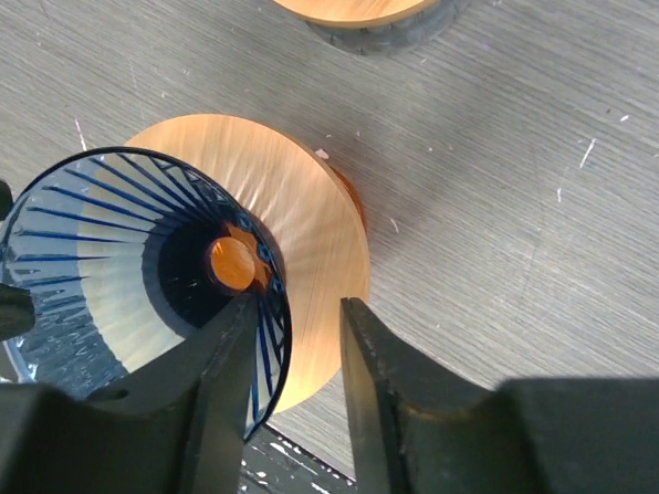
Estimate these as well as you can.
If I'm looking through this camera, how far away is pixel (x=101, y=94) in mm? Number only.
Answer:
327
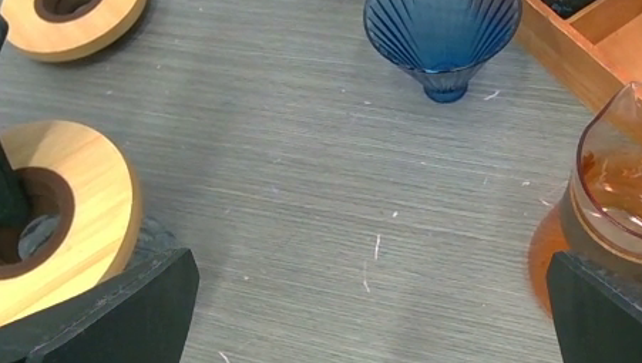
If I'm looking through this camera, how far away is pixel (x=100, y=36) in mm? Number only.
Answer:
489
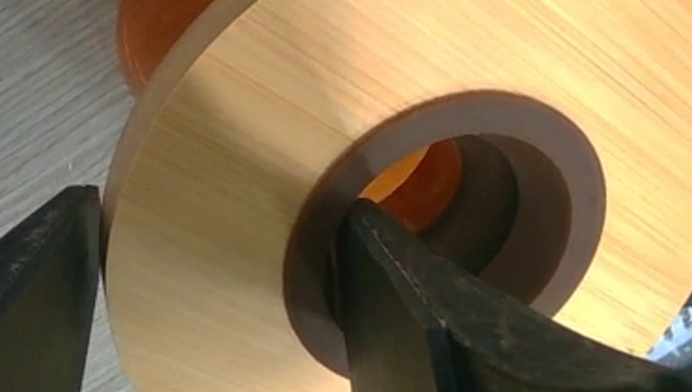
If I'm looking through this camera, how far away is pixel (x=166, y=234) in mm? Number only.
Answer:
125
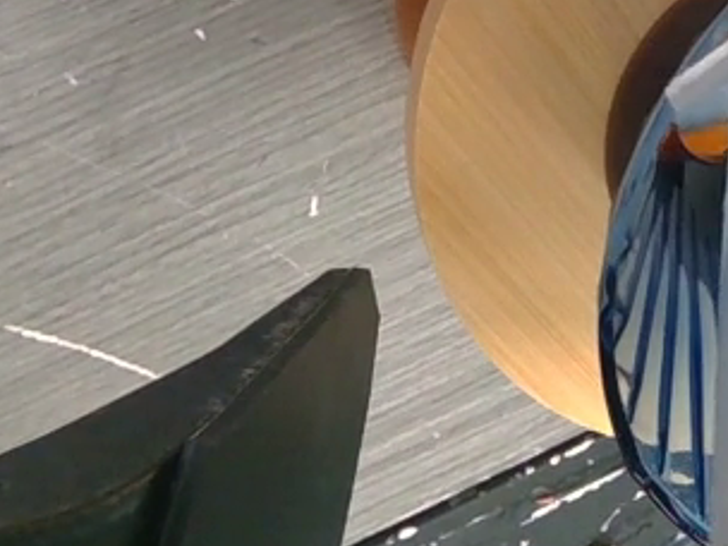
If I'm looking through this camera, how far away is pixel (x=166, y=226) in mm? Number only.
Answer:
304
